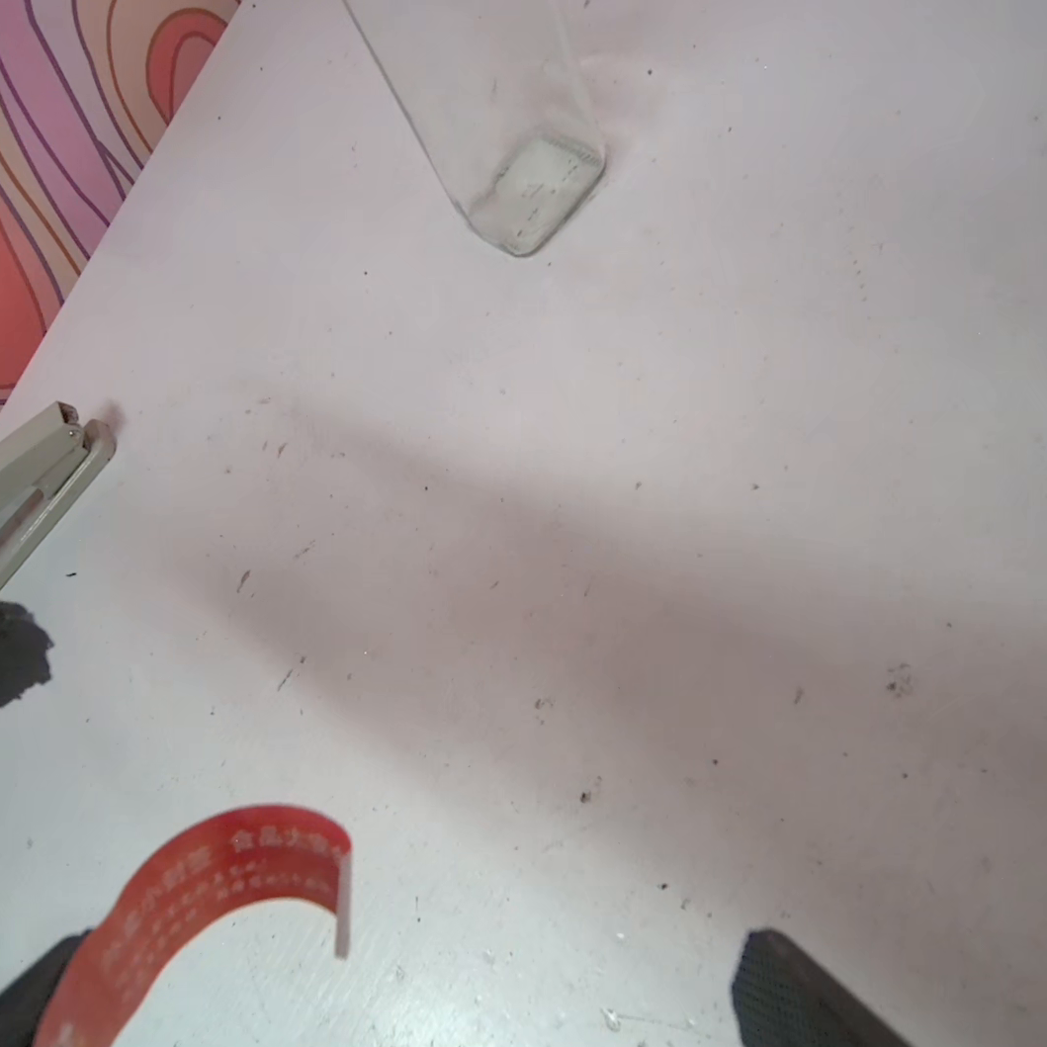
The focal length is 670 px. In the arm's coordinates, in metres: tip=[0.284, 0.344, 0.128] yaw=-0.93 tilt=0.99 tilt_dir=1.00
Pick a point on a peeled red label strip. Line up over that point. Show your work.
Peeled red label strip: at (208, 872)
Where the gripper would land: (622, 948)
Error right in the image ≈ -0.038 m
Error up in the image ≈ 0.012 m
Image right, in the arm's axes = (cos(yaw), sin(yaw)) = (cos(-0.93), sin(-0.93)) = (0.598, -0.802)
Image up, in the arm's axes = (-sin(yaw), cos(yaw)) = (0.802, 0.598)
Move = error right * image right + error up * image up = -0.038 * (0.598, -0.802) + 0.012 * (0.802, 0.598) = (-0.013, 0.038) m
Goal = tip + move = (0.284, 0.344) + (-0.013, 0.038) = (0.271, 0.382) m
Length of the move = sqrt((-0.013)^2 + 0.038^2) = 0.040 m
Lined up before moving (within 0.02 m)? 0.040 >= 0.02, so no
